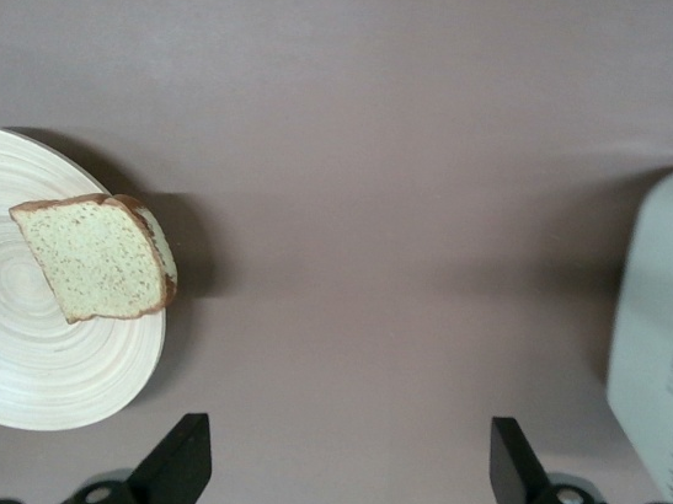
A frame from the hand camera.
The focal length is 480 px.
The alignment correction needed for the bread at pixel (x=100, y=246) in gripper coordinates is 22.2 centimeters left and 4.0 centimeters up.
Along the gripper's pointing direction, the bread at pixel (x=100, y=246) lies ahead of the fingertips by 23.4 centimeters.
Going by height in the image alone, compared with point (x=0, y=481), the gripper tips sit higher.
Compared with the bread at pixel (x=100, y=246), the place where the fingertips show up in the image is lower.
